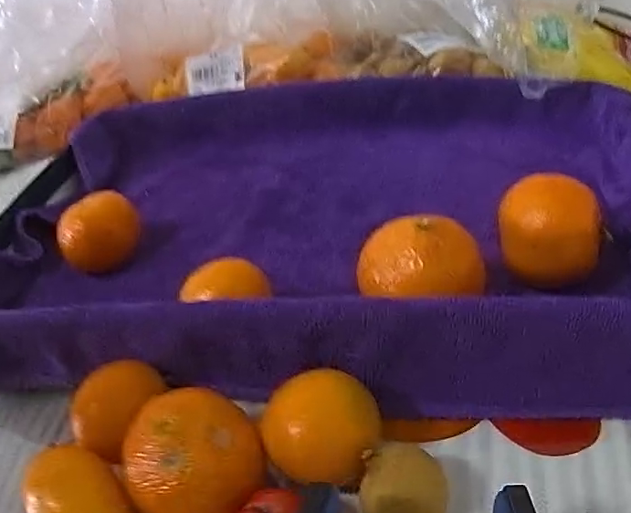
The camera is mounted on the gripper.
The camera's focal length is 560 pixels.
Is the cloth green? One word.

No

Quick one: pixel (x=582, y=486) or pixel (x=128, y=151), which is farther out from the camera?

pixel (x=128, y=151)

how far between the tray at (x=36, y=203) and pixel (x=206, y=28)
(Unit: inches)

approximately 6.9 inches

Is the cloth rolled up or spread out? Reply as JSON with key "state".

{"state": "spread out"}

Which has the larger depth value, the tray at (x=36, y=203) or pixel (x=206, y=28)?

pixel (x=206, y=28)

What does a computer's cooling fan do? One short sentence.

It moves air to carry heat away from the components.

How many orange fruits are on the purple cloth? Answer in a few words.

Four orange fruits

